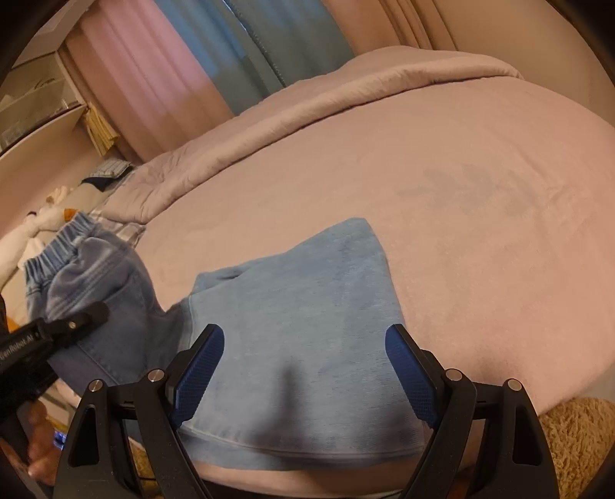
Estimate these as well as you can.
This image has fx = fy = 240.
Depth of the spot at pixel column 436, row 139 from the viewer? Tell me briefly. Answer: Somewhere near 28 cm.
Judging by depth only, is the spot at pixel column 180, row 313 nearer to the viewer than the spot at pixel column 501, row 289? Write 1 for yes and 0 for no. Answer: 0
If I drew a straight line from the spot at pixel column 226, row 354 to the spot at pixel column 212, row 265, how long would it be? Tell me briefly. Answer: Close to 16 cm.
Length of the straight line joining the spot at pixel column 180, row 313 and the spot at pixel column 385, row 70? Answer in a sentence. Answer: It comes to 74 cm.
